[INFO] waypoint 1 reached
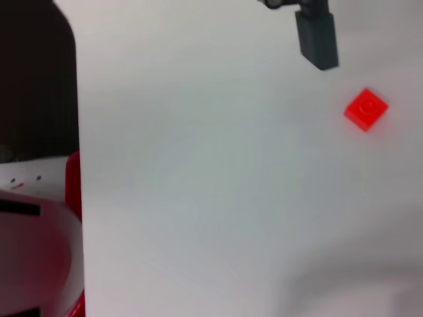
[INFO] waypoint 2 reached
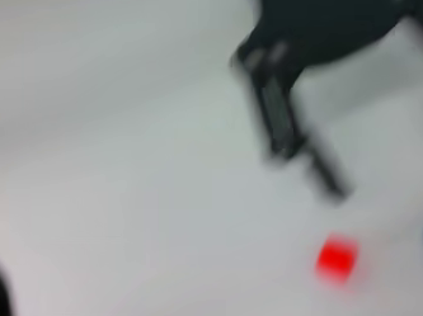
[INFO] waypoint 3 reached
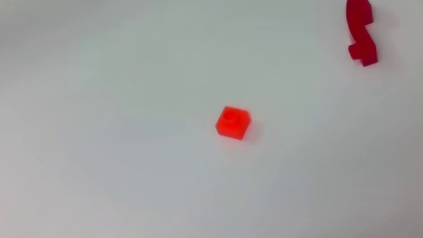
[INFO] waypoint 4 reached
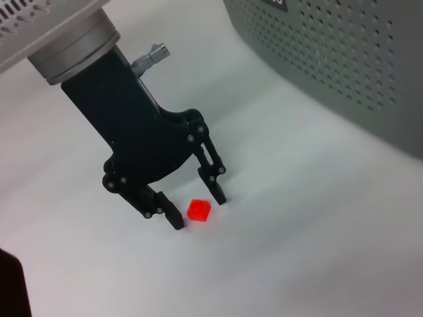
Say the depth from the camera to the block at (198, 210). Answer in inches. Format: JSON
{"value_in": 13.4}
